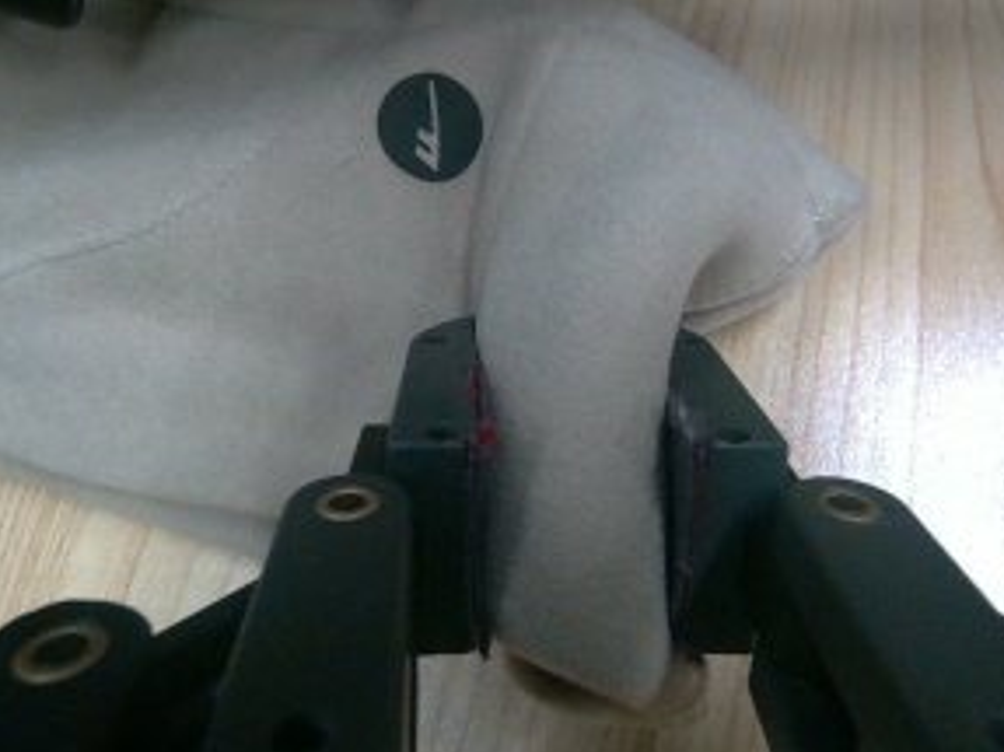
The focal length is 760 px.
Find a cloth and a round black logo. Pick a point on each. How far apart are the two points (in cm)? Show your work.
Cloth: at (278, 169), depth: about 11.9 cm
Round black logo: at (428, 124), depth: about 11.4 cm
Gap across the image: about 2.5 cm
Depth gap = 11.9 - 11.4 = 0.5 cm
Distance = sqrt(gap across the image^2 + depth gap^2) = sqrt(2.5^2 + 0.5^2) = 2.5 cm
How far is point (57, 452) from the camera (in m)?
0.119
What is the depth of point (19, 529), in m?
0.129
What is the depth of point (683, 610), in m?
0.079
